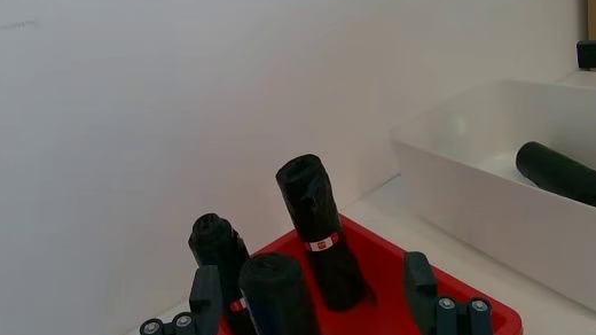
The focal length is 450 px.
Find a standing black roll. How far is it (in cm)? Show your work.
Location: (282, 314)
Edge pixels: (253, 322), (312, 303)
Size in the image = √((312 − 253)² + (322 − 303)²) = 62 px
Real size ≈ 3.8 cm
Depth = focal length × real size ÷ size in the image = 450 × 3.8 ÷ 62 = 27.6 cm
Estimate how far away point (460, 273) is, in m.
0.46
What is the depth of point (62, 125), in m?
0.44
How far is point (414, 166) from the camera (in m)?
0.51
